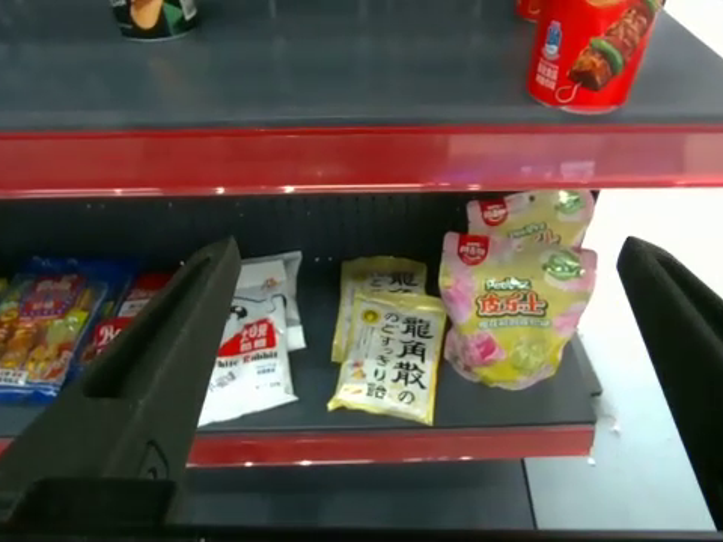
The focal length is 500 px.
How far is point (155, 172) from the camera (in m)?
0.305
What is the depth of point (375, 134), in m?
0.299
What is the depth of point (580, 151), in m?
0.309
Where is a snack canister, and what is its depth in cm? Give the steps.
Pixel: (592, 35)
Opposite edges: (534, 39), (641, 60)
Size in pixels = √((641 - 534)² + (60 - 39)²) = 109 px
Physical size ≈ 6.2 cm
Depth = focal length · physical size / size in pixels = 500 · 6.2 / 109 = 28.4 cm
